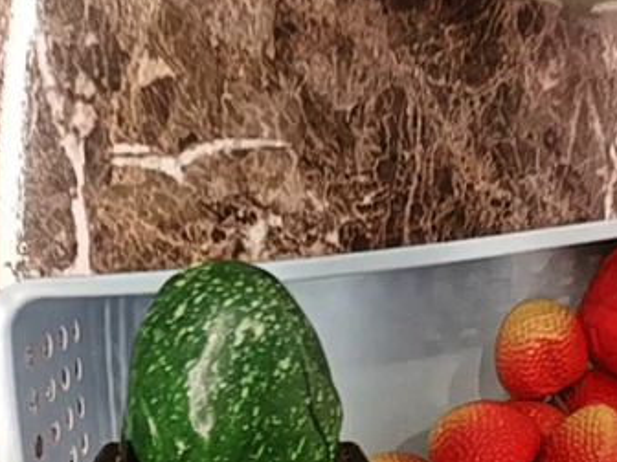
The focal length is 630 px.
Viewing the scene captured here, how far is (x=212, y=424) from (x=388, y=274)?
0.580 ft

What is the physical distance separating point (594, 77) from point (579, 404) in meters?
0.15

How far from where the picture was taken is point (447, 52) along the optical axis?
0.26 meters

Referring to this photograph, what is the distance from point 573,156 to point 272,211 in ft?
0.46

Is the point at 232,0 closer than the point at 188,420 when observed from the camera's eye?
No

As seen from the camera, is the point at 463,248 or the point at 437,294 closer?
the point at 463,248

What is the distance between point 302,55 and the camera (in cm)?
25.3

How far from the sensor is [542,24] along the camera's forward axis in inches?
10.61

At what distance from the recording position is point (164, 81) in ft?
0.80

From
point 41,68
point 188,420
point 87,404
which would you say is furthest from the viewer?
point 41,68

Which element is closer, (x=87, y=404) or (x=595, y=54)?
(x=87, y=404)

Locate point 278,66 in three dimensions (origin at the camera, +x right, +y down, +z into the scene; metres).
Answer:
(-0.012, -0.067, 0.252)

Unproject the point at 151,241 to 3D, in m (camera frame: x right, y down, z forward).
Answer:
(-0.062, 0.004, 0.244)

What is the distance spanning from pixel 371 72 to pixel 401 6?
0.111 ft

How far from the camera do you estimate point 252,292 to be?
0.09m

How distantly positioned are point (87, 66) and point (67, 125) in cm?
2.6

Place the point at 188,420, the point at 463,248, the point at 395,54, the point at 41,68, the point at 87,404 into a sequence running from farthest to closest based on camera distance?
the point at 395,54 → the point at 41,68 → the point at 87,404 → the point at 463,248 → the point at 188,420

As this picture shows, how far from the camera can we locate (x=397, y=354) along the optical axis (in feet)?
0.84

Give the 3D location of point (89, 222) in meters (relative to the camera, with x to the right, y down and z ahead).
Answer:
(-0.087, -0.002, 0.241)

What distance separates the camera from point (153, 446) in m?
0.09

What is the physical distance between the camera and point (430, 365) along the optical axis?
0.26m

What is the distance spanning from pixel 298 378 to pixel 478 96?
0.677ft

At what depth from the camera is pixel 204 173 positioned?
24.8cm
